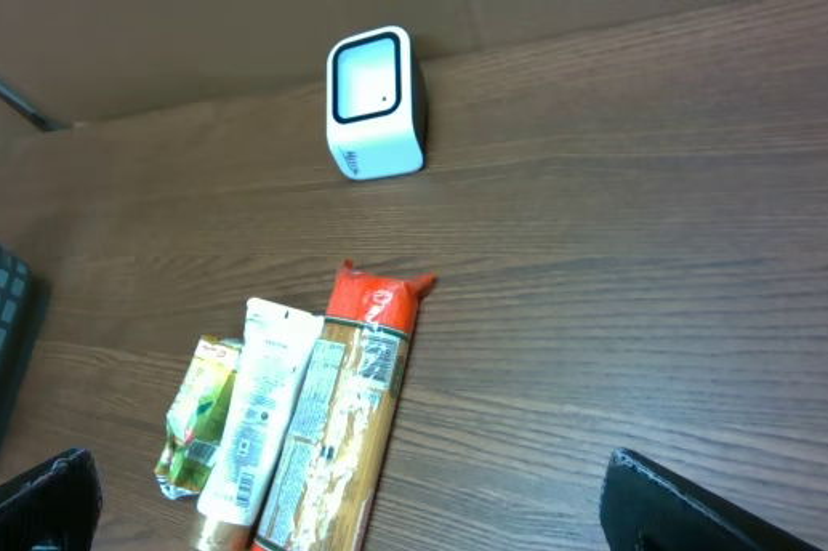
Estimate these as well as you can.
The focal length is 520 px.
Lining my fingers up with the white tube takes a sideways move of 6 cm left.
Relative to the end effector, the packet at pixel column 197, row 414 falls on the left.
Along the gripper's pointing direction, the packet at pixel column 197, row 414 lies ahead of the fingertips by 29 cm.
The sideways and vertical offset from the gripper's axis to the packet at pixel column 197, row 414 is 13 cm left and 21 cm down.
